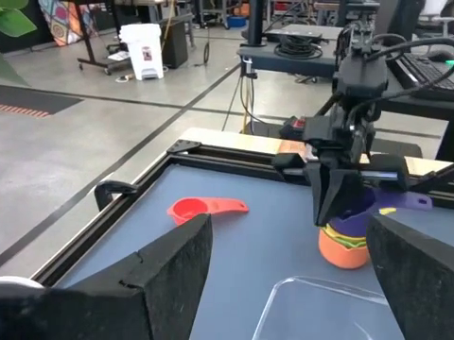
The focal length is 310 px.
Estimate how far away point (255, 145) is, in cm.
72.4
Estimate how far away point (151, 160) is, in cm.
227.2
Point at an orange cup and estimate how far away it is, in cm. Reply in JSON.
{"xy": [349, 259], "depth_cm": 42.9}
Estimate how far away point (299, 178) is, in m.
0.608
